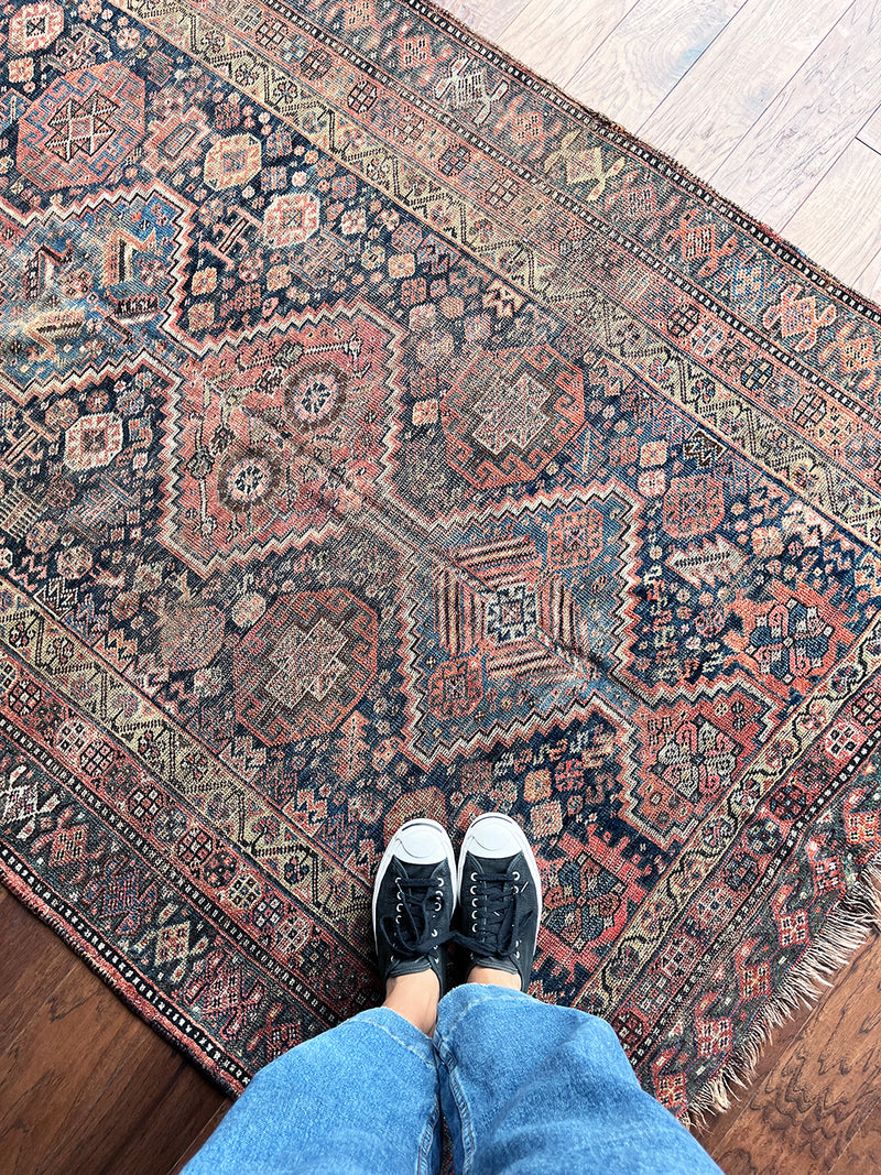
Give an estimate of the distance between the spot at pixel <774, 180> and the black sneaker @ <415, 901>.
Approximately 1.11 m.
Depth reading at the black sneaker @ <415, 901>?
Approximately 1.46 m.
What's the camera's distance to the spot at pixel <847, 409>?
Approximately 1.53 m.
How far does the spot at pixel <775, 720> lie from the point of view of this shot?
Approximately 1.49 m.
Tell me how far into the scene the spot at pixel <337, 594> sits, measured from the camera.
Approximately 1.53 m.
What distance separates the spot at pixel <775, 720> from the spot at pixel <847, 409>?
Approximately 0.43 m.
